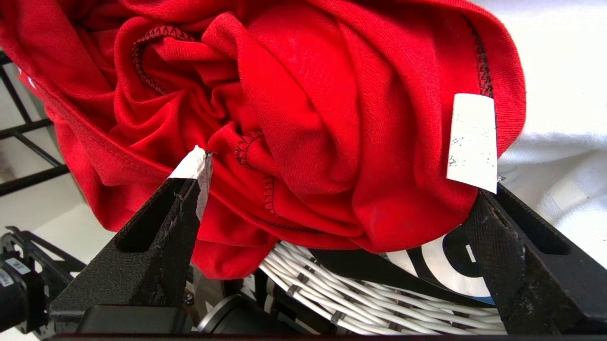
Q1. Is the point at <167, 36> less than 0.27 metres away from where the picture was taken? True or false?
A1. True

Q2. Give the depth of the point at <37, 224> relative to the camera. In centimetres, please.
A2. Roughly 137.0 centimetres

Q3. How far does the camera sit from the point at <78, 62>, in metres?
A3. Roughly 0.160 metres

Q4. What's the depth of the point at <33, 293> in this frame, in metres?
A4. Roughly 0.424 metres

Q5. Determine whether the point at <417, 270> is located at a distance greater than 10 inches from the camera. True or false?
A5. False

